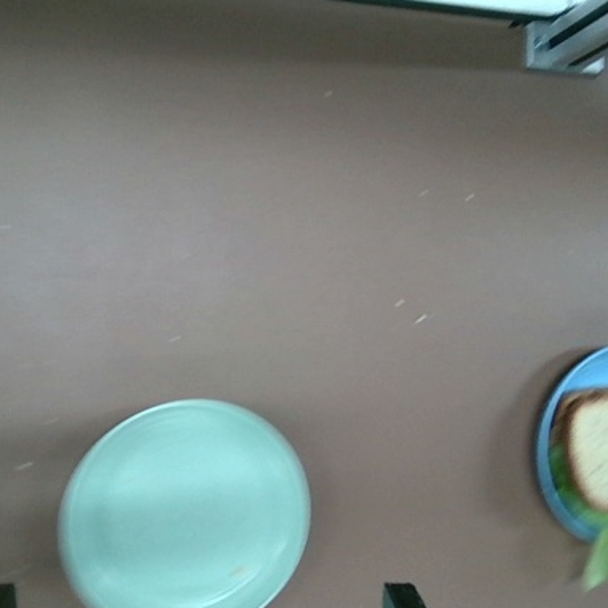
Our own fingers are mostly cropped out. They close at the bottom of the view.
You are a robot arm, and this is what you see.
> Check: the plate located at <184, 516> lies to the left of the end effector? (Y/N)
Y
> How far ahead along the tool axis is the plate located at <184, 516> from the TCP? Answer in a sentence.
The forward distance from the fingertips along the tool axis to the plate located at <184, 516> is 34.4 cm.
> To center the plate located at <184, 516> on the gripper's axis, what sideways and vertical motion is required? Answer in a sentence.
Move the gripper 3.8 cm to the left and 9.6 cm down.
